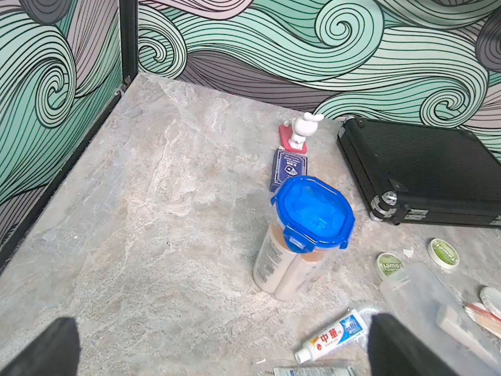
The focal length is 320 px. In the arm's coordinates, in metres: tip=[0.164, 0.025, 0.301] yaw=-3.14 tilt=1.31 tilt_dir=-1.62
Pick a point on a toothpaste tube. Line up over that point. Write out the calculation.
Toothpaste tube: pixel (347, 331)
Where the gripper would land: below the image
Offset right in the image ≈ 0.209 m
Offset up in the image ≈ 0.110 m
Image right, in the arm's axes = (cos(yaw), sin(yaw)) = (cos(-3.14), sin(-3.14)) = (-1.000, -0.002)
Image up, in the arm's axes = (-sin(yaw), cos(yaw)) = (0.002, -1.000)
Move = offset right × image right + offset up × image up = 0.209 × (-1.000, -0.002) + 0.110 × (0.002, -1.000) = (-0.209, -0.110) m
Goal = tip + move = (0.164, 0.025) + (-0.209, -0.110) = (-0.045, -0.085) m
Distance to move = √((-0.209)² + (-0.110)²) = 0.236 m
Lined up before the move (within 0.02 m)? 0.236 ≥ 0.02, so no
